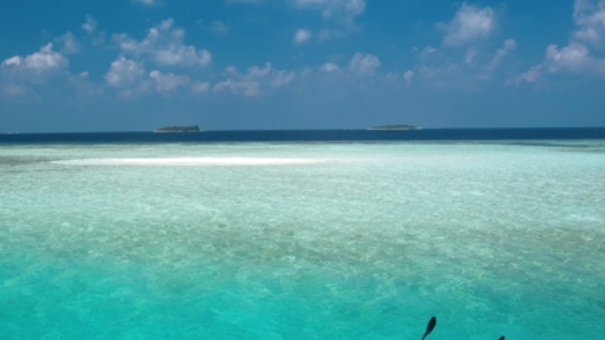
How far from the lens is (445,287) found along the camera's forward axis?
10769 millimetres

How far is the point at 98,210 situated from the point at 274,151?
1871 inches

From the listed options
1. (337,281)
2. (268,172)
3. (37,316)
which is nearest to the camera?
(37,316)

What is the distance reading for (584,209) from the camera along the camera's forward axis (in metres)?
19.7

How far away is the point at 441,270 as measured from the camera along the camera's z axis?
11.9 meters

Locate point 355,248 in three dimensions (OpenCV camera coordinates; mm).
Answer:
(1261, 1918, 13632)

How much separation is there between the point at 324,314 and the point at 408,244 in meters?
5.45

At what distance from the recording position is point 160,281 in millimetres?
10805

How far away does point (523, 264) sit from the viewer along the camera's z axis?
40.6ft

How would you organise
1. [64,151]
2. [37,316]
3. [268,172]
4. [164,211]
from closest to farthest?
[37,316] → [164,211] → [268,172] → [64,151]

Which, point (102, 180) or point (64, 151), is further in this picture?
point (64, 151)

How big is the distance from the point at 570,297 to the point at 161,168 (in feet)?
101

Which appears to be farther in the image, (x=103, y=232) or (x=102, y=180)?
(x=102, y=180)

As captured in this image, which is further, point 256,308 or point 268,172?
point 268,172

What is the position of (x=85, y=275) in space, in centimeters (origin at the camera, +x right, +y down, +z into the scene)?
(-445, 217, 1102)

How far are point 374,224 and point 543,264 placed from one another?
531cm

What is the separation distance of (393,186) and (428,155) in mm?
29281

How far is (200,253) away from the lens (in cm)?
1290

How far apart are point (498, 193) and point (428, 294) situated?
49.1ft

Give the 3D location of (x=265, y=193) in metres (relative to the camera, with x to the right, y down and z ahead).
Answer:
(-1.59, 0.99, 23.69)

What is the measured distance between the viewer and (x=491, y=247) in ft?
45.9

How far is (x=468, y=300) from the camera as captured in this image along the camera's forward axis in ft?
33.2

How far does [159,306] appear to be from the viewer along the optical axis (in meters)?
9.44
